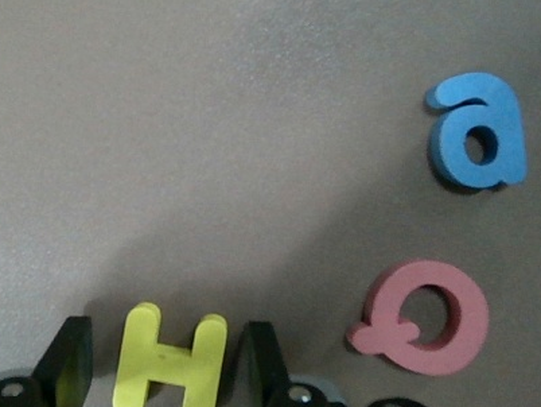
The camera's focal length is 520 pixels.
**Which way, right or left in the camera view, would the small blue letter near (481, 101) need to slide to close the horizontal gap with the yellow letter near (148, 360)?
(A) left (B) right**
(A) left

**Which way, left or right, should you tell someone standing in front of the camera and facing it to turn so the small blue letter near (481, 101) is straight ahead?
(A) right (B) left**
(B) left

